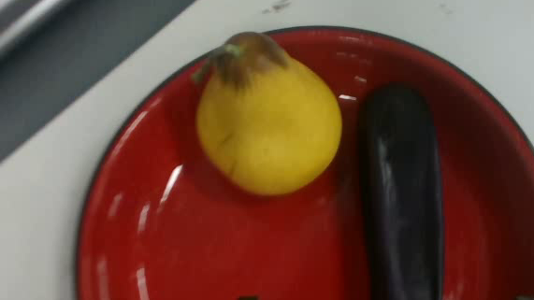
how wide would u say the pear near (268, 130) is
Use millimeters. Tell me briefly.
Answer:
Probably around 75 millimetres.
Distance of the eggplant near (402, 229) relative to the pear near (268, 130), in millimeters? Tell me briefly.
Answer:
78 millimetres or so.
